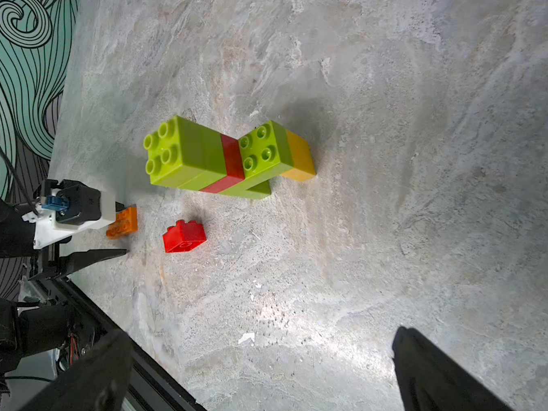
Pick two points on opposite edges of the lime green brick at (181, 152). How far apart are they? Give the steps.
Actual size ≈ 4.9 cm
Edges: (147, 156), (222, 149)
Size in pixels = √((222 − 147)² + (156 − 149)²) = 75 px
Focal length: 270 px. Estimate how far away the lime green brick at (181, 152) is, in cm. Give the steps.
Distance = focal length × actual size / size in pixels = 270 × 4.9 / 75 = 17.6 cm
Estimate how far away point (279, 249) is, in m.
0.24
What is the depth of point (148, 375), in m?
0.33
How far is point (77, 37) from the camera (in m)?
0.61
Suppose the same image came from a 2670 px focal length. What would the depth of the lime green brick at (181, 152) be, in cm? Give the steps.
Distance = focal length × actual size / size in pixels = 2670 × 4.9 / 75 = 174.4 cm
